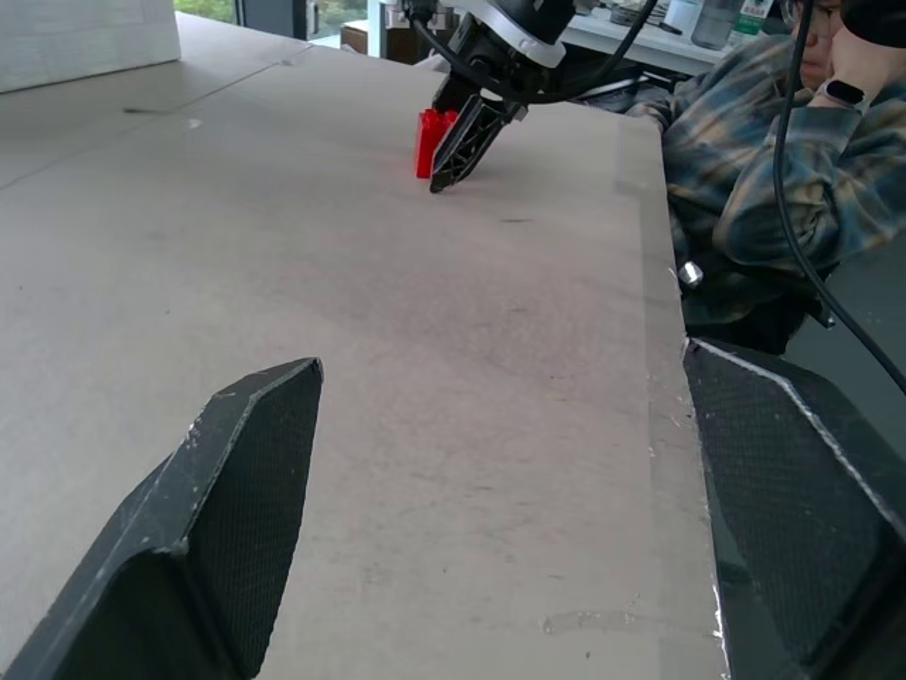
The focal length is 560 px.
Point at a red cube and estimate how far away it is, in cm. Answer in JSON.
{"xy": [429, 140], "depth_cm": 37.0}
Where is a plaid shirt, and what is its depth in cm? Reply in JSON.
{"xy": [750, 170], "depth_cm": 70.8}
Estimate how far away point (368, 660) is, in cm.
14.6
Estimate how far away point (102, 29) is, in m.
0.44
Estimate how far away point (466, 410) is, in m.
0.22
